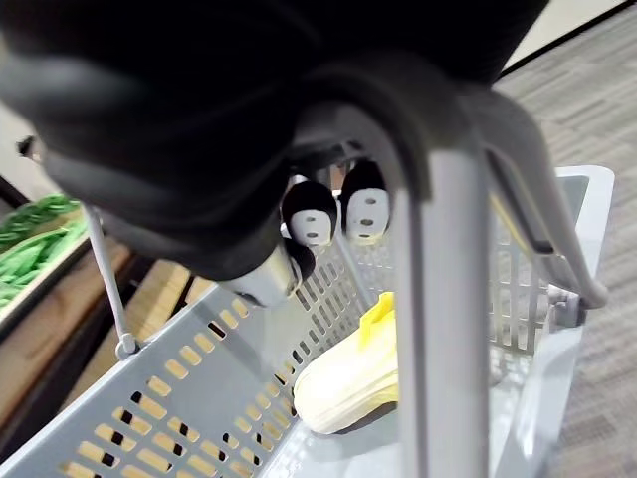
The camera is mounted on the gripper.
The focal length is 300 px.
Pick the farther one: the spot at pixel (358,196) or the spot at pixel (526,120).
The spot at pixel (358,196)
Give the 3D distance separating the spot at pixel (101,417) and the spot at pixel (526,120). In cm, please.
About 28.1cm
closer to camera: the spot at pixel (189,262) or the spot at pixel (233,391)?
The spot at pixel (189,262)
Which one is more in the foreground, the spot at pixel (101,417) or the spot at pixel (281,332)?
The spot at pixel (101,417)
